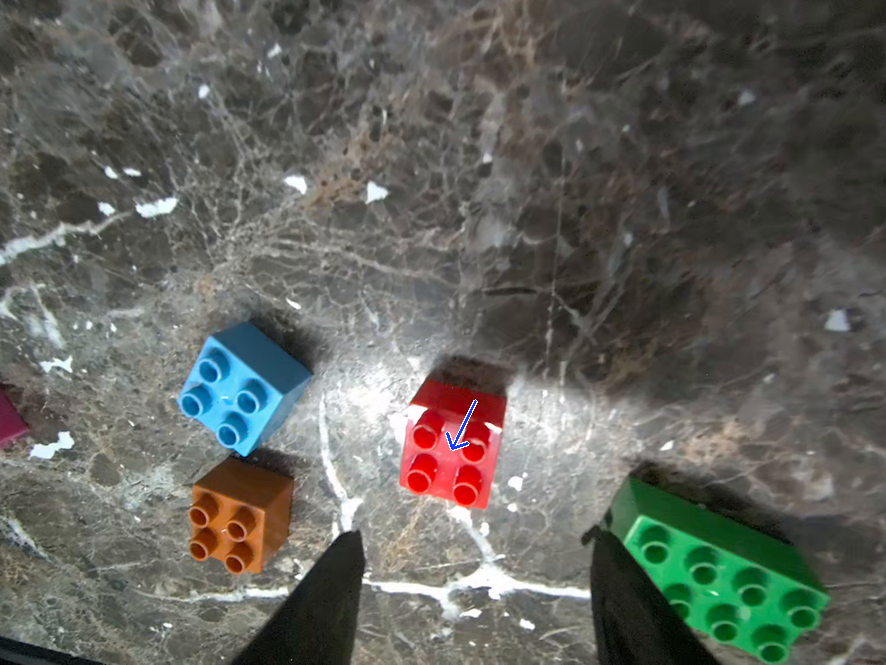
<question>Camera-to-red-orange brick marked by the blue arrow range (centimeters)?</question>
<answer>Depth: 12.9 cm.</answer>
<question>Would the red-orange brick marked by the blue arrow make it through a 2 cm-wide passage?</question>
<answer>Nope</answer>
